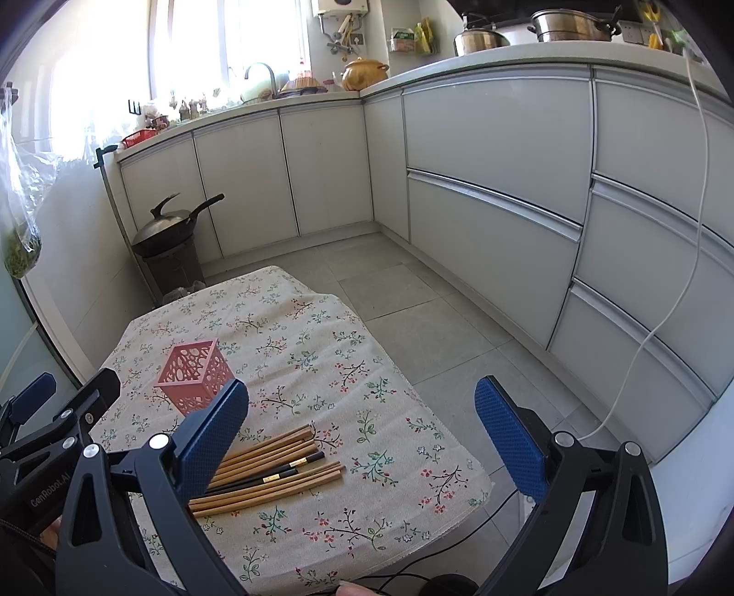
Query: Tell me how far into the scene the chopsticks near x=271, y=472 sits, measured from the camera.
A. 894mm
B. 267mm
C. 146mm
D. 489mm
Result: B. 267mm
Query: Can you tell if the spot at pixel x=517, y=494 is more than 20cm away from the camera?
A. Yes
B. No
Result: A. Yes
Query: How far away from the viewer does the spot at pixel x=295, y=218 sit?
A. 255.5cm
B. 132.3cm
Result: B. 132.3cm
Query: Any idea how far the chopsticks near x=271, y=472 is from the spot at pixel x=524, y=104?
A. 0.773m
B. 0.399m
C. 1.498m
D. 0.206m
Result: A. 0.773m
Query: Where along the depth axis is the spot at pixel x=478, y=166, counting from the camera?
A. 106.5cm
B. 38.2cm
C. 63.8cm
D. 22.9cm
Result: C. 63.8cm
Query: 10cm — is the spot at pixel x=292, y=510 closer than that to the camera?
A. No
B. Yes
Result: A. No
